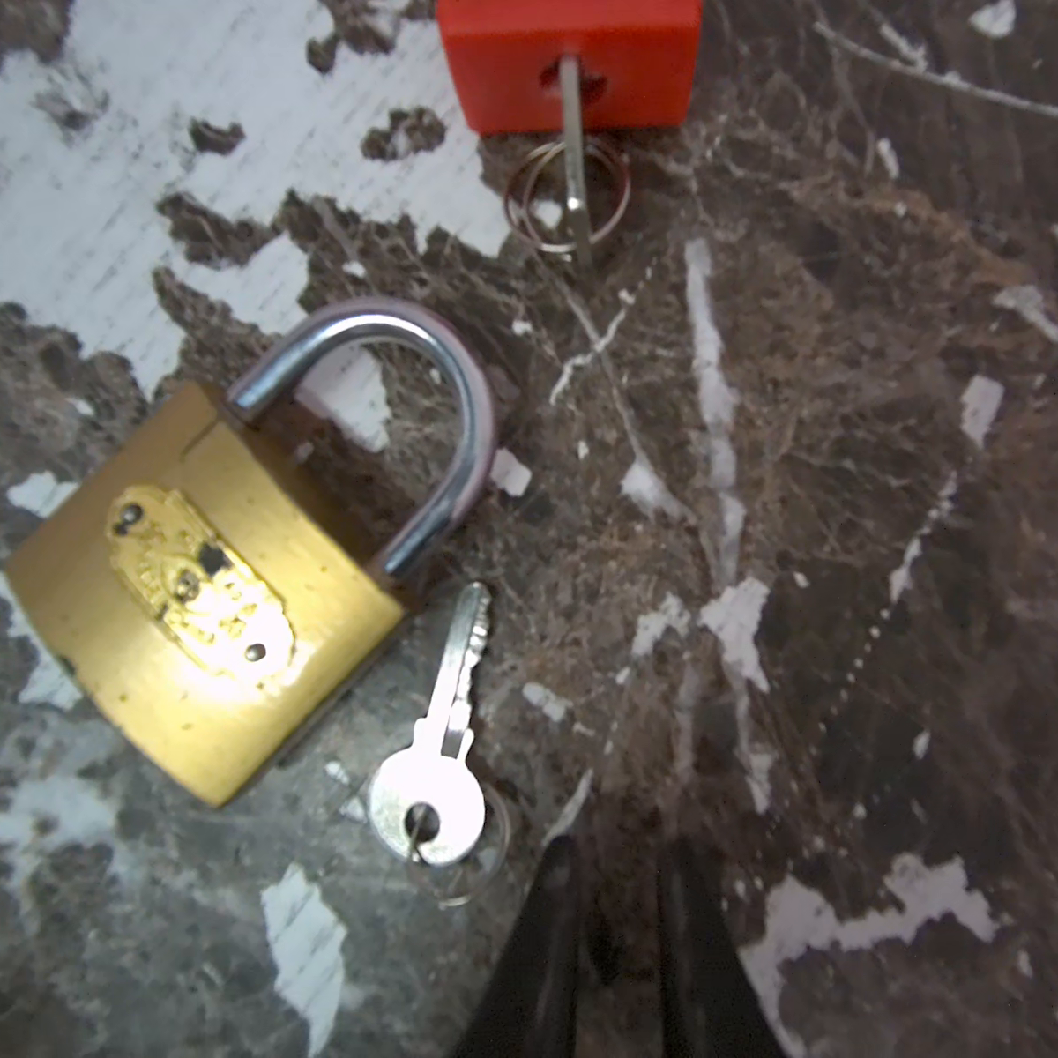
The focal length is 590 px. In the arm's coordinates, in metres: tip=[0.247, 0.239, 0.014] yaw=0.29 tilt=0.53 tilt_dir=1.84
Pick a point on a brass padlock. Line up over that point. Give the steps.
Brass padlock: pixel (214, 604)
Where the gripper would land: (610, 850)
Offset right in the picture ≈ -0.057 m
Offset up in the picture ≈ 0.040 m
Picture right, in the arm's axes = (cos(yaw), sin(yaw)) = (cos(0.29), sin(0.29)) = (0.958, 0.286)
Picture up, in the arm's axes = (-sin(yaw), cos(yaw)) = (-0.286, 0.958)
Move = offset right × picture right + offset up × picture up = -0.057 × (0.958, 0.286) + 0.040 × (-0.286, 0.958) = (-0.066, 0.022) m
Goal = tip + move = (0.247, 0.239) + (-0.066, 0.022) = (0.181, 0.261) m
Distance to move = √((-0.066)² + 0.022²) = 0.070 m
Already lined up (within 0.02 m)? 0.070 ≥ 0.02, so no
